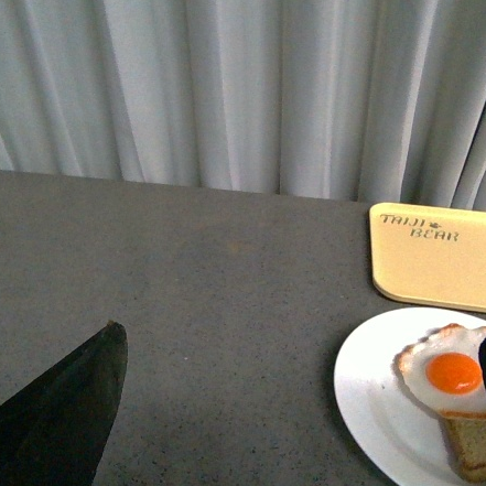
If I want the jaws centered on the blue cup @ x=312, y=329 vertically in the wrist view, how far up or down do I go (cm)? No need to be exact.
Blue cup not found.
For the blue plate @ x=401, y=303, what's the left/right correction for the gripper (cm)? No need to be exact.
Blue plate not found.
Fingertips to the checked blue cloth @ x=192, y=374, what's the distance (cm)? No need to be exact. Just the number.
Not in view.
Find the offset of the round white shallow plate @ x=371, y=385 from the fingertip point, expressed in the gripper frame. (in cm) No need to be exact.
right 9, then down 22, then forward 19
